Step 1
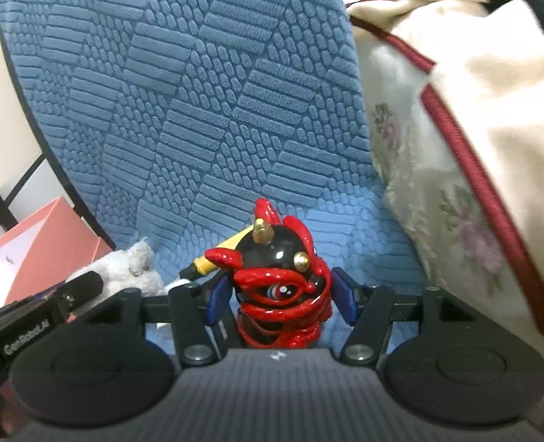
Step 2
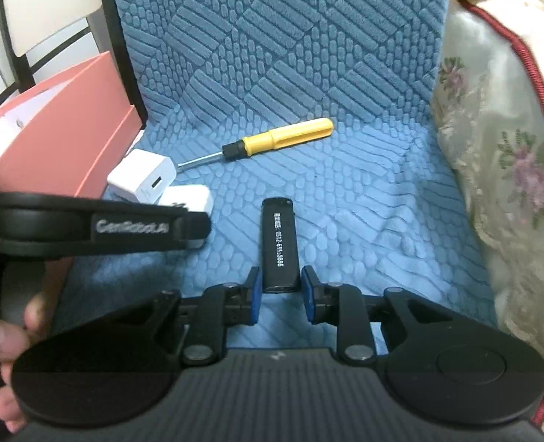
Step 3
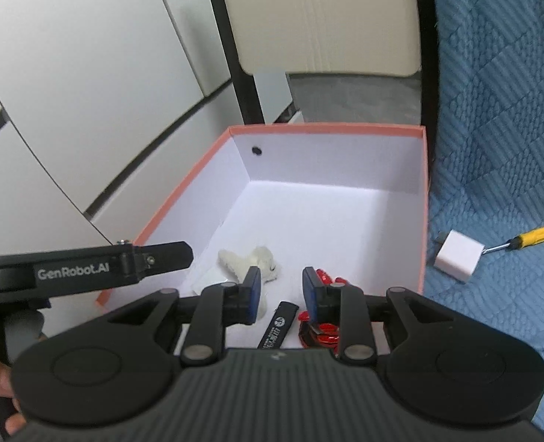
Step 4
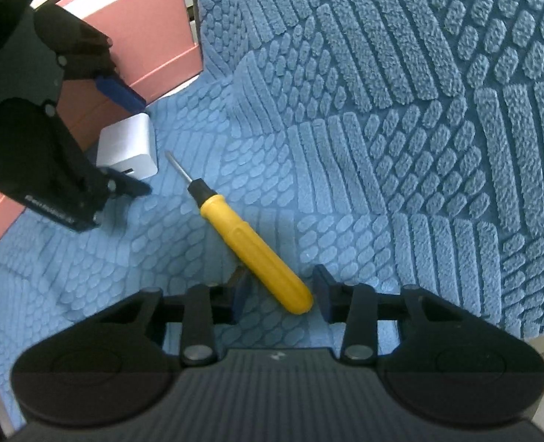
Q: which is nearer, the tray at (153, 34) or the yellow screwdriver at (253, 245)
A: The yellow screwdriver.
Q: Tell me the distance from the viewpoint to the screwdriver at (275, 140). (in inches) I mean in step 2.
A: 10.2 inches.
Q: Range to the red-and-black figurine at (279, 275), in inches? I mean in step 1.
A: 4.6 inches.
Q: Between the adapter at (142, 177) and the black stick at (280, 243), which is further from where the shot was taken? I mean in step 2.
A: The adapter.
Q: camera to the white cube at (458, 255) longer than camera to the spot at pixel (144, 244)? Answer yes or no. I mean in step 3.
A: No.
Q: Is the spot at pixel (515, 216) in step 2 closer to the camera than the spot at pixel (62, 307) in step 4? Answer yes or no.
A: Yes.
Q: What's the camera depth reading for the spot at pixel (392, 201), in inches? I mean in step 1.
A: 9.2 inches.
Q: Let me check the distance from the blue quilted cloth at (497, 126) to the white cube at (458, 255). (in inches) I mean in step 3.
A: 6.9 inches.
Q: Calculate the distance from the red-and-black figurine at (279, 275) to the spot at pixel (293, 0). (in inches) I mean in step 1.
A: 8.4 inches.
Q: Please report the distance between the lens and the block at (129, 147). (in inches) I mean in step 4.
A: 7.4 inches.
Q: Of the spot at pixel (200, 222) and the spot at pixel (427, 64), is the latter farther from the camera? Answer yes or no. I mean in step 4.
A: No.
